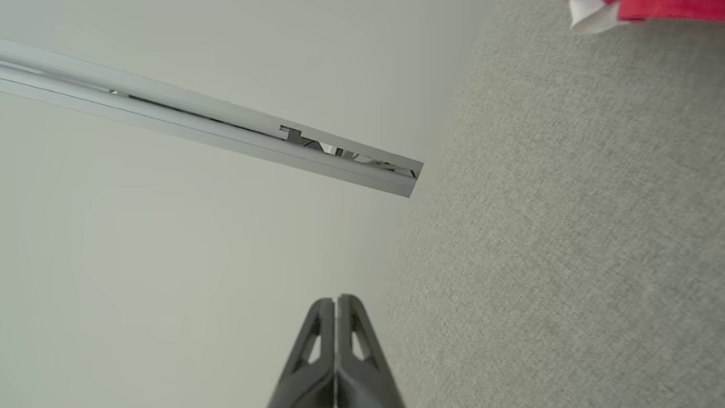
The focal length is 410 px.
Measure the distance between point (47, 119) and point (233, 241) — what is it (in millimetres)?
308

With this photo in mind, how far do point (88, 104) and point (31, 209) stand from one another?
19.5cm

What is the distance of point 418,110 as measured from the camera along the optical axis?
637 mm

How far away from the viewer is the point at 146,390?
0.756m

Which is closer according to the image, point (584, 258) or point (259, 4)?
point (584, 258)

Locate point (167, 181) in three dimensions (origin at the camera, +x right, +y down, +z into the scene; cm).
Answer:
(-29.3, -3.4, 59.8)

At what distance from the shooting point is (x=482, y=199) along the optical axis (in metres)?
0.276

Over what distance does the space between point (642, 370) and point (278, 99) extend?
1.765ft

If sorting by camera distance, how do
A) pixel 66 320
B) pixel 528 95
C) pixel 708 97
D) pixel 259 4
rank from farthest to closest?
pixel 66 320 > pixel 259 4 > pixel 528 95 > pixel 708 97

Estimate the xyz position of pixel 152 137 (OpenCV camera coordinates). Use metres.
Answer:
(-0.298, -0.094, 0.567)

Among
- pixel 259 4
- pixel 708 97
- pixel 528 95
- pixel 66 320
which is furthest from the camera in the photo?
pixel 66 320

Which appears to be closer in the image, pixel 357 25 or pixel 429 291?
pixel 429 291

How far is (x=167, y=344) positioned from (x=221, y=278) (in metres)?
0.185

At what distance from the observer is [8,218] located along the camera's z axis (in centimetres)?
56.3

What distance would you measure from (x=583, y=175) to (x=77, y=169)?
0.627 metres

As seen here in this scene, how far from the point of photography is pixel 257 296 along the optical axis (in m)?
0.717

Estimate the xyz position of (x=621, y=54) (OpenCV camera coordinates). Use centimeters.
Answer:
(11.6, -6.7, 19.5)

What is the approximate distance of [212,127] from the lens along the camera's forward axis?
1.905 ft

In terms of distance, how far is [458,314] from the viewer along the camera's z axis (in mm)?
262

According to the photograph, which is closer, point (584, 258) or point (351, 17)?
point (584, 258)

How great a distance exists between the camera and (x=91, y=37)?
0.511 m

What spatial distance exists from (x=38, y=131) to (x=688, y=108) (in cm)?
67.4

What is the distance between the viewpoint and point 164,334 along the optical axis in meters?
0.711
